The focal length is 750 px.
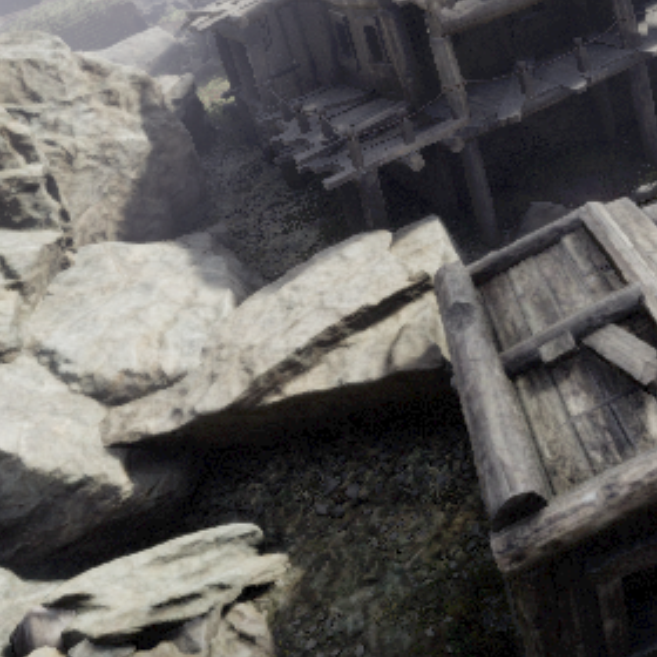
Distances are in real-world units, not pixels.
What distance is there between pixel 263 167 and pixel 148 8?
121 ft

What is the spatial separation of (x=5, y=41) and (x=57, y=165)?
10.2 m

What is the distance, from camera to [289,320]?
1249cm

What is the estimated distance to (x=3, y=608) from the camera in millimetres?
11057

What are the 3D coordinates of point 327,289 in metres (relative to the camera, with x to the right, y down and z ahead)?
(0.05, -0.73, 12.86)

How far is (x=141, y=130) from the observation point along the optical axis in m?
19.6

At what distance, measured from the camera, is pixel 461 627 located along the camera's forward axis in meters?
9.41

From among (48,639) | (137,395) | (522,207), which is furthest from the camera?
(522,207)

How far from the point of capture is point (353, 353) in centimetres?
1168

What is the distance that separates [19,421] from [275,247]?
8.12 metres

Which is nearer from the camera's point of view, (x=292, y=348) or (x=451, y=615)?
(x=451, y=615)

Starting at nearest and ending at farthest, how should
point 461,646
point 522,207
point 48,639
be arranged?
point 461,646, point 48,639, point 522,207

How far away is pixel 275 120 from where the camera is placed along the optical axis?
1945 cm

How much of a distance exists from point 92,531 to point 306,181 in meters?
12.0

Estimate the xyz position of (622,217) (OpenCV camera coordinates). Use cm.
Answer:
(401, -151, 963)

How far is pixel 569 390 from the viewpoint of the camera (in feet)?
25.6

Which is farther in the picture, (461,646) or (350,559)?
(350,559)

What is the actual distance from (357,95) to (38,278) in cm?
834

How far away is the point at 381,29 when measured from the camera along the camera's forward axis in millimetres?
16266

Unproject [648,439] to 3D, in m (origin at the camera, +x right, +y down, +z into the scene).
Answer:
(2.94, 0.99, 6.75)

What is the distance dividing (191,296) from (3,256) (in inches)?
125

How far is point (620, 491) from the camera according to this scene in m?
6.39

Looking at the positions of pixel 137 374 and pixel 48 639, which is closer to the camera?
pixel 48 639
